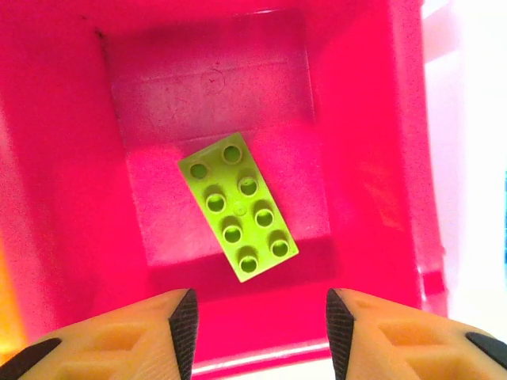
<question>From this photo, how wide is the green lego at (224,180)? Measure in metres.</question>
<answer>0.031</answer>
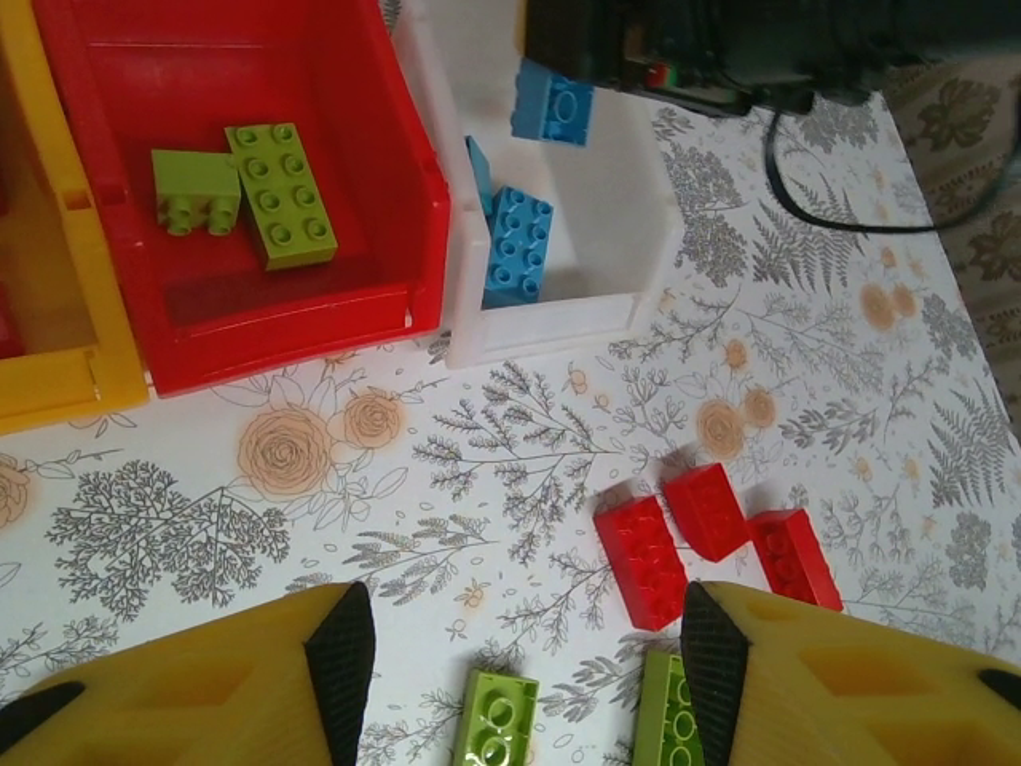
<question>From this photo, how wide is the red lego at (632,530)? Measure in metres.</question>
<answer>0.035</answer>
